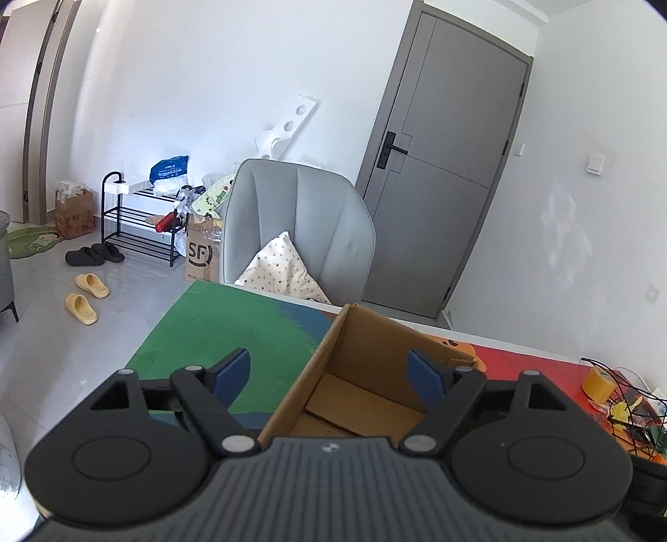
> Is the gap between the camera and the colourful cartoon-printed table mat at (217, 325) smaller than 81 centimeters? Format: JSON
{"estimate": true}
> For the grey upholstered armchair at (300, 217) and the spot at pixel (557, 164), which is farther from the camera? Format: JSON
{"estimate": "spot at pixel (557, 164)"}
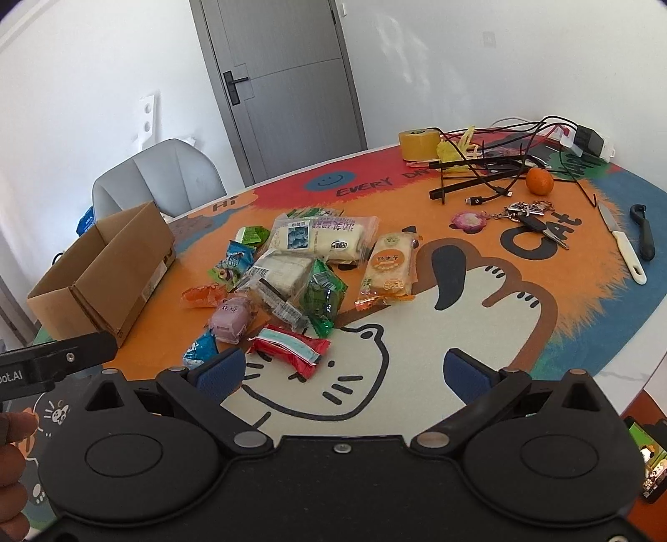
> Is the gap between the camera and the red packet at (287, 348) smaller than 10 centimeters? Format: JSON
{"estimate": false}
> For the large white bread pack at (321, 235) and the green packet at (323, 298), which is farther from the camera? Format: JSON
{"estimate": "large white bread pack"}
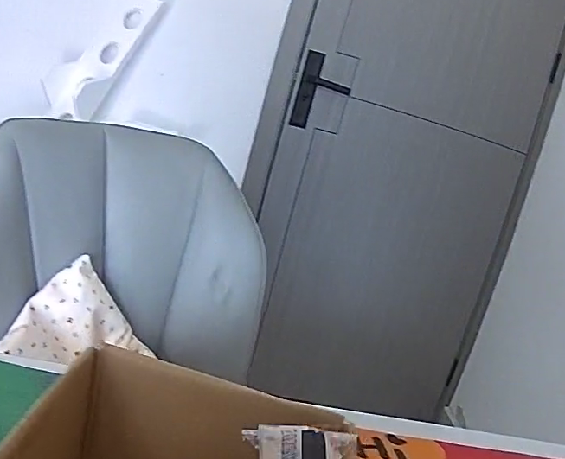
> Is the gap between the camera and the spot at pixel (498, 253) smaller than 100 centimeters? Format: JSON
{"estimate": false}
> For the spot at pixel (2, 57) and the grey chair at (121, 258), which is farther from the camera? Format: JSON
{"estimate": "spot at pixel (2, 57)"}
